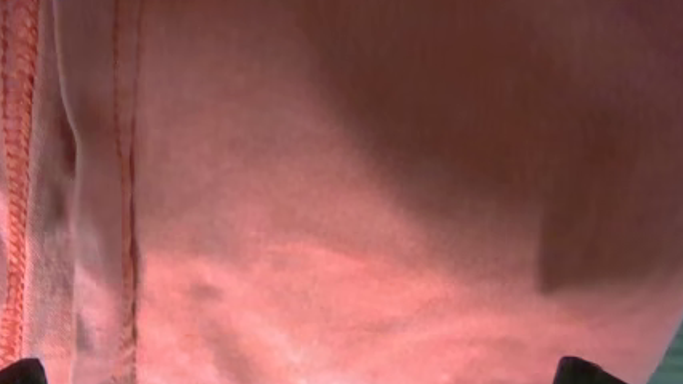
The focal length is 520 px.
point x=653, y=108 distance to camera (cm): 13.1
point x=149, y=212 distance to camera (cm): 12.2
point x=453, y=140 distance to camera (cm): 12.4
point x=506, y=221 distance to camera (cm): 13.1
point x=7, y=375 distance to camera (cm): 7.9
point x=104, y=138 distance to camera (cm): 11.4
